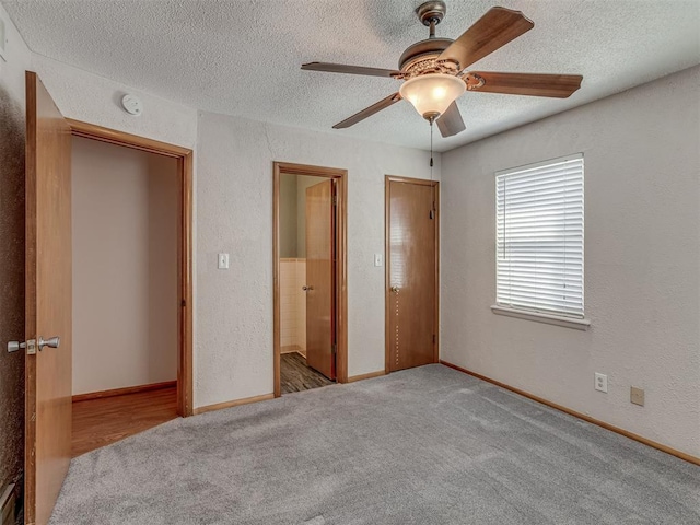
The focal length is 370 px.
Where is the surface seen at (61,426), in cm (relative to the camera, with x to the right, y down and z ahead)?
(-155, 88, 201)

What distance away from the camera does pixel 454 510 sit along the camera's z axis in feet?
6.00

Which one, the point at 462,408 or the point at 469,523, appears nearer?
the point at 469,523

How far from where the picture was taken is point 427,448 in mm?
2391

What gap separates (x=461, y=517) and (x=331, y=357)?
6.86 feet

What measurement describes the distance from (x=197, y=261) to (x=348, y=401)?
1685 mm

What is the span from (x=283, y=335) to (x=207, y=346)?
1875 mm

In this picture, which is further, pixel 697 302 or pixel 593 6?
pixel 697 302

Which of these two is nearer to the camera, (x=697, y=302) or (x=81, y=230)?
(x=697, y=302)

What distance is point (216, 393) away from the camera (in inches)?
118

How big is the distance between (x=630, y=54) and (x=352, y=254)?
245cm

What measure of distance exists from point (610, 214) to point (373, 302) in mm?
2107

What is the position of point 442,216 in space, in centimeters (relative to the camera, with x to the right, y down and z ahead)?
(103, -52, 417)

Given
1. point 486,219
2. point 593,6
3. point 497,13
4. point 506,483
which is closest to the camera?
point 497,13

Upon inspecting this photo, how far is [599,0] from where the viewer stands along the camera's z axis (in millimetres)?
1631

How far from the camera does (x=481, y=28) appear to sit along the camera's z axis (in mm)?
1230

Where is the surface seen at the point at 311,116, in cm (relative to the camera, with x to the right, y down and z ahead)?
(-31, -118, 302)

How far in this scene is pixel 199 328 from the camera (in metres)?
2.91

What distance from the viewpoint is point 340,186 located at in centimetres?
357

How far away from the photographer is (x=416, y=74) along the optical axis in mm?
1583

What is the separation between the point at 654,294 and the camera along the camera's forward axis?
2404 mm

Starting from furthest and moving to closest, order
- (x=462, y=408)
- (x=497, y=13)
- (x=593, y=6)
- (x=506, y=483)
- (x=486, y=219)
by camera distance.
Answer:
(x=486, y=219), (x=462, y=408), (x=506, y=483), (x=593, y=6), (x=497, y=13)

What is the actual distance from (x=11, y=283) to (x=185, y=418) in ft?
5.05
